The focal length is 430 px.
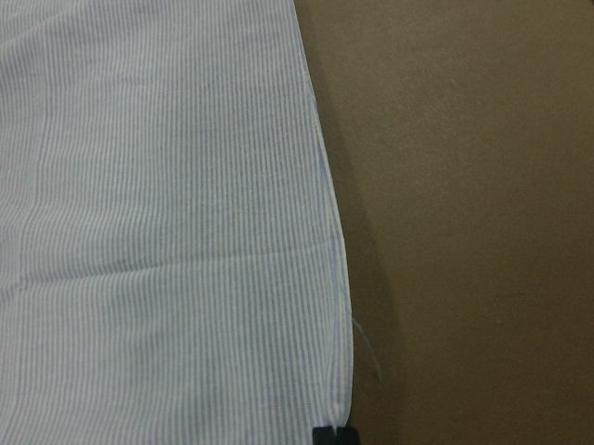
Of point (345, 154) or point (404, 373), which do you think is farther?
point (345, 154)

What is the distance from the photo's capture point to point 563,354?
0.159 metres

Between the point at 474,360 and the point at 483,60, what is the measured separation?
14.1 centimetres

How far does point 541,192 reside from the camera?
181mm

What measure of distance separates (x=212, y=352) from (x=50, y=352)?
7.9 cm

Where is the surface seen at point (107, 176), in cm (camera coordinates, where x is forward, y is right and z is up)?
(22.5, -10.0, 2.3)

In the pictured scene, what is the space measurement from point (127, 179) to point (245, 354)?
4.40 inches

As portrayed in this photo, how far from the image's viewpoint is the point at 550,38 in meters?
0.206

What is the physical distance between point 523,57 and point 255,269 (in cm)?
16.2

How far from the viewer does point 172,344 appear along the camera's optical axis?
0.616 feet

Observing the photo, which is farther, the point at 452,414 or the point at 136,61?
the point at 136,61

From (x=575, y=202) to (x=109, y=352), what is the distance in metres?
0.210

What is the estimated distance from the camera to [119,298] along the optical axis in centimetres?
19.9

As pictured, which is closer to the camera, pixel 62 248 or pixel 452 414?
pixel 452 414

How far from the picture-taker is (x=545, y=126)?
0.627 ft

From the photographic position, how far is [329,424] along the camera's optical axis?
16.3 centimetres

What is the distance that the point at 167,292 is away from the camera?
196 millimetres

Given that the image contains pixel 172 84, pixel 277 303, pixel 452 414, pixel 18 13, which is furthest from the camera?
pixel 18 13

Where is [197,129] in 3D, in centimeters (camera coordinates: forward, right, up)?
(22.6, -5.3, 4.8)

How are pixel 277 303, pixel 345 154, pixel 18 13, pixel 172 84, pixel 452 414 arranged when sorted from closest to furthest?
pixel 452 414 → pixel 277 303 → pixel 345 154 → pixel 172 84 → pixel 18 13

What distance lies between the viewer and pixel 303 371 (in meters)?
0.173

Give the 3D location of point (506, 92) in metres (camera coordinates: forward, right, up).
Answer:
(0.201, 0.097, 0.060)

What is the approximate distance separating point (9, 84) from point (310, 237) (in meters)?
0.207
